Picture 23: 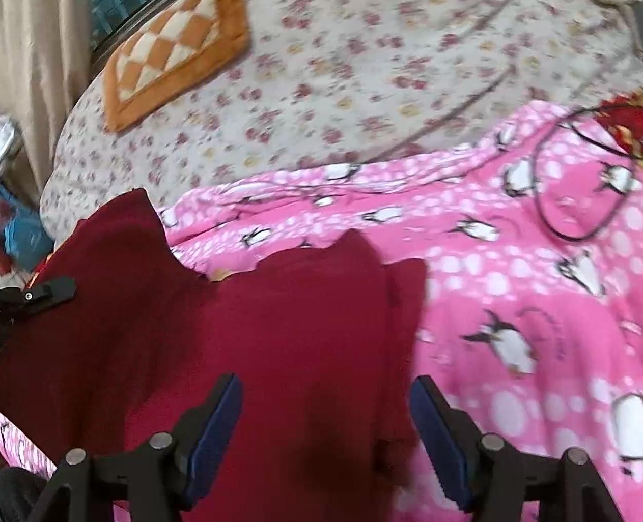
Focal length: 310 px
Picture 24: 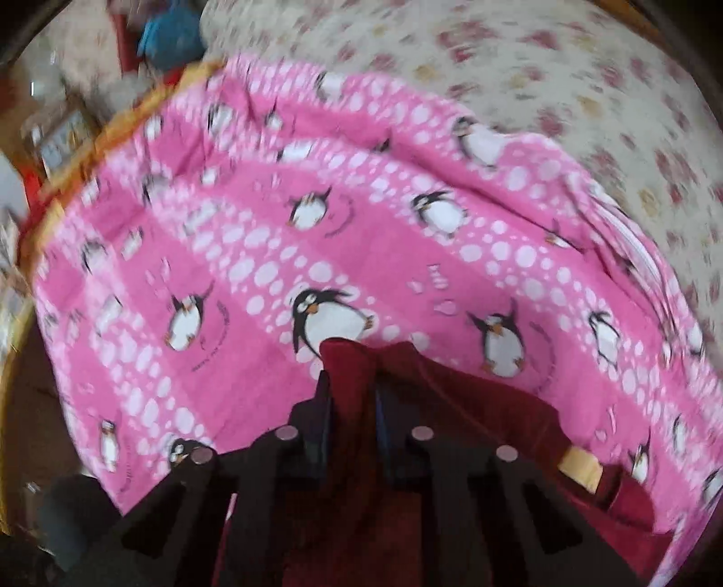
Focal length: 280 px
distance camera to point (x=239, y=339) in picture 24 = 17.4 cm
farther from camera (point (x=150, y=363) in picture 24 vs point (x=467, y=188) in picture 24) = point (x=467, y=188) in picture 24
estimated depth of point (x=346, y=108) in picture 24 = 25.3 cm
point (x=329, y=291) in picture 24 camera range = 18.5 cm
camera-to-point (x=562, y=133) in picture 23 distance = 25.2 cm
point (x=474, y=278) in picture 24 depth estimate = 19.2 cm
